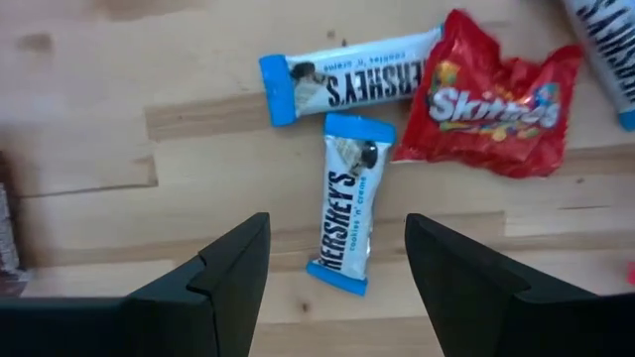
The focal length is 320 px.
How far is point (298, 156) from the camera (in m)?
0.169
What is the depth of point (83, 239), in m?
0.190
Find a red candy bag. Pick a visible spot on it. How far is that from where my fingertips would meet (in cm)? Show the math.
Where the fingertips would meet: at (346, 231), depth: about 10.9 cm
Red candy bag: at (490, 114), depth: about 13.7 cm
Forward = object depth - fingertip depth = 13.7 - 10.9 = 2.8 cm
Right of the fingertips: about 6.4 cm
Down from the fingertips: about -4.5 cm
Total distance = sqrt(forward^2 + right^2 + down^2) = sqrt(2.8^2 + 6.4^2 + (-4.5)^2) = 8.3 cm
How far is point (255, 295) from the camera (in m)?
0.086
